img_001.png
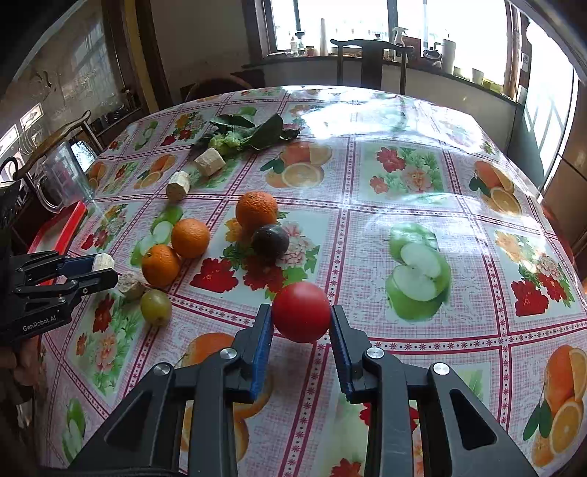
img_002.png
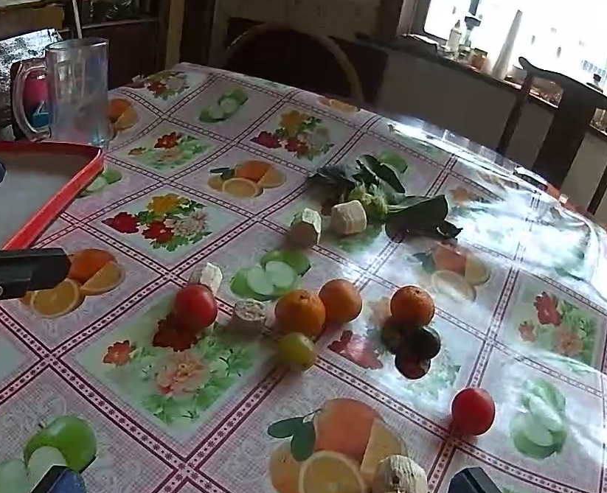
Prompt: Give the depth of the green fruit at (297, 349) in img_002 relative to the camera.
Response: Approximately 29.2 centimeters

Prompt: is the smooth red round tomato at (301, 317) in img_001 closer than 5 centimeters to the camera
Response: No

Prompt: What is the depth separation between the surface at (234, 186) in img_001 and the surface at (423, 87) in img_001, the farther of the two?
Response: Approximately 69.0 centimeters

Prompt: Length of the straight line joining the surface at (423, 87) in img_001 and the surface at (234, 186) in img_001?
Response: Approximately 140.9 centimeters

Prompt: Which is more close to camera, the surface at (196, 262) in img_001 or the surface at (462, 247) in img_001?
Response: The surface at (462, 247) in img_001

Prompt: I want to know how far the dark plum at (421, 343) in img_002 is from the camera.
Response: Approximately 32.7 centimeters

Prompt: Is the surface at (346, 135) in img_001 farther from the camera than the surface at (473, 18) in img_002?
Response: No

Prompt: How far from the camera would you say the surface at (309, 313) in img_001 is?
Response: Approximately 10.5 centimeters

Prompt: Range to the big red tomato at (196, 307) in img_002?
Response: Approximately 30.7 centimeters

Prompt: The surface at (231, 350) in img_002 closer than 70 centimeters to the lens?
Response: Yes

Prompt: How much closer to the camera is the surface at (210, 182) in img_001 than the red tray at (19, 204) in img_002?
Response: 16.0 centimeters

